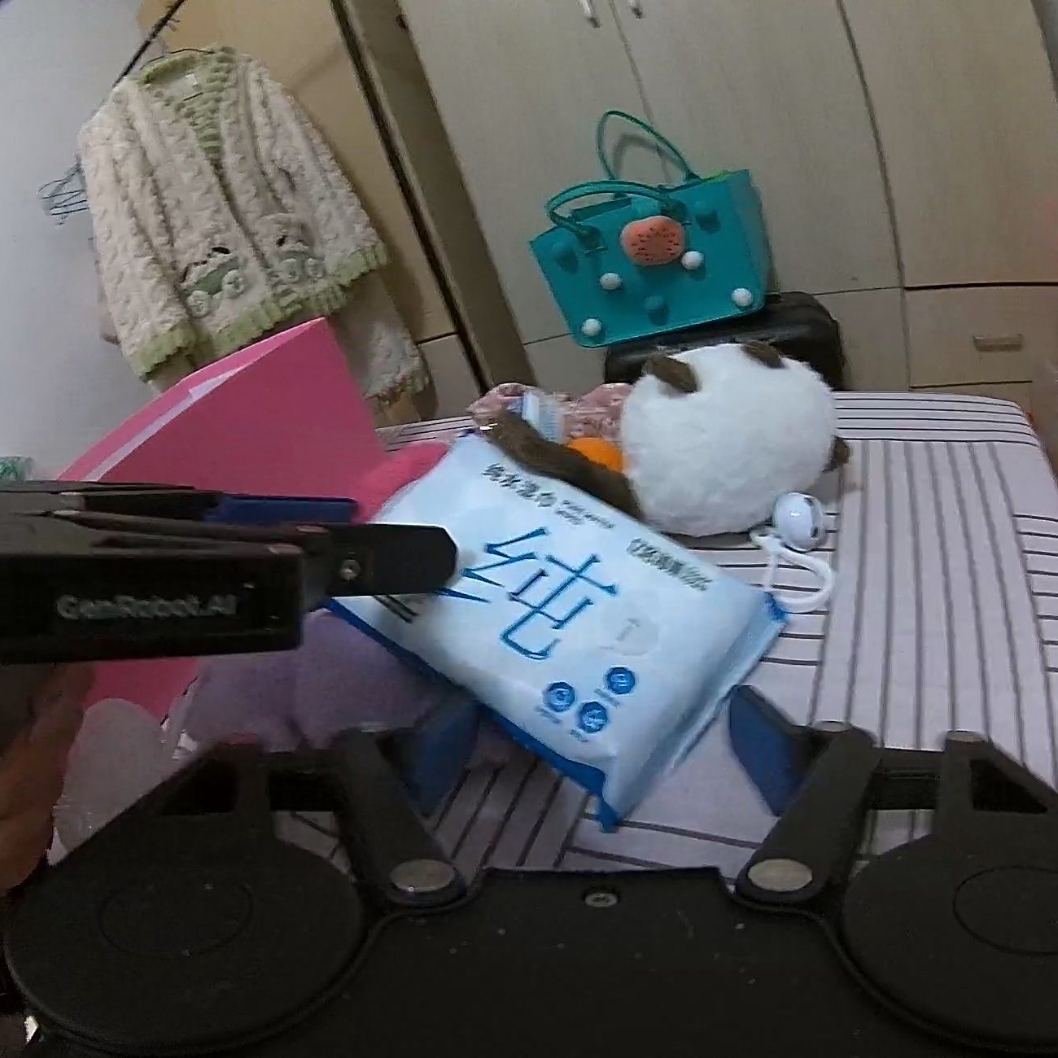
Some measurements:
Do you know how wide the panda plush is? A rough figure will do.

Around 3 in

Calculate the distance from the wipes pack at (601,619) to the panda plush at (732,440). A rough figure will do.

Around 3 in

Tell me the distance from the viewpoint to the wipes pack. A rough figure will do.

Around 6 in

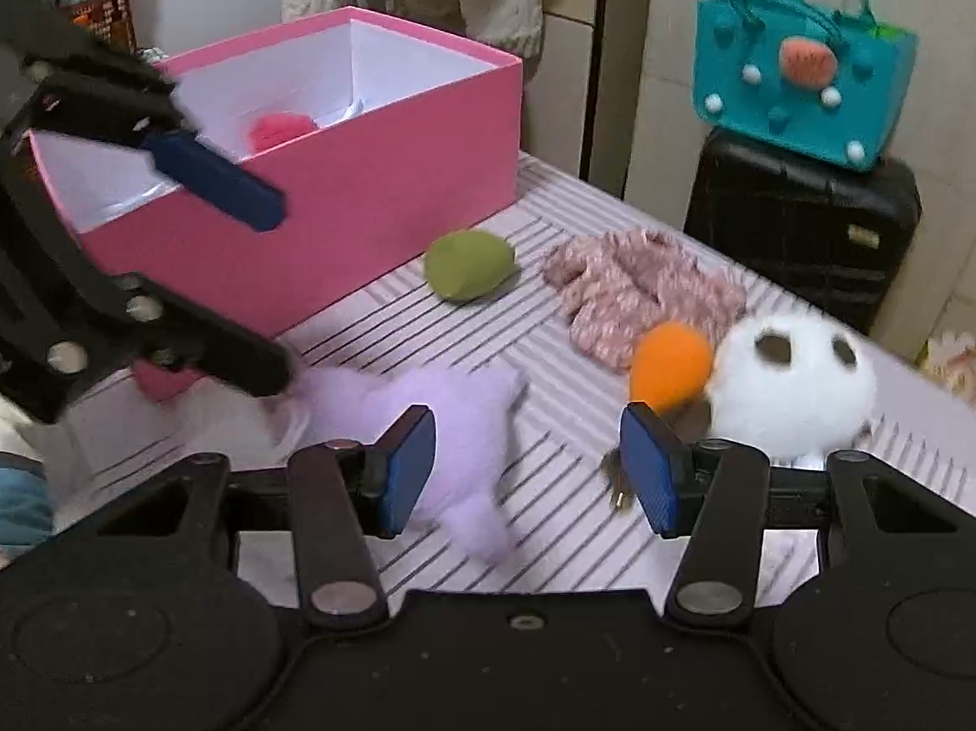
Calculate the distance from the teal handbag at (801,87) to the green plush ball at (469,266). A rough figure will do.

Around 26 in

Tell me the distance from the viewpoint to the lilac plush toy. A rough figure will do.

Around 10 in

